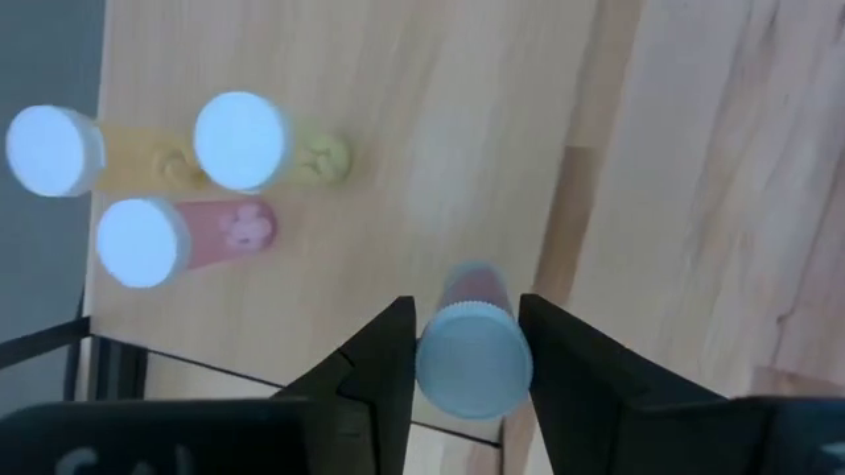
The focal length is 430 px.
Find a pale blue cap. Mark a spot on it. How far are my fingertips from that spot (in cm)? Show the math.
Where the fingertips would meet: at (466, 316), depth ≈ 11.0 cm
Pale blue cap: at (472, 359), depth ≈ 9.1 cm
Ahead = object depth − fingertip depth = 9.1 − 11.0 = -1.9 cm
Right of the fingertips ≈ 0.0 cm
Down from the fingertips ≈ 0.6 cm
Distance = √(ahead² + right² + down²) = √((-1.9)² + 0.0² + 0.6²) = 2.0 cm
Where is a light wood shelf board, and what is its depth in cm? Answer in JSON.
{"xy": [436, 145], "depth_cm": 17.3}
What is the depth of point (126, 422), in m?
0.035
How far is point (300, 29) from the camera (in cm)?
17.5
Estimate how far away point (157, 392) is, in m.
0.254
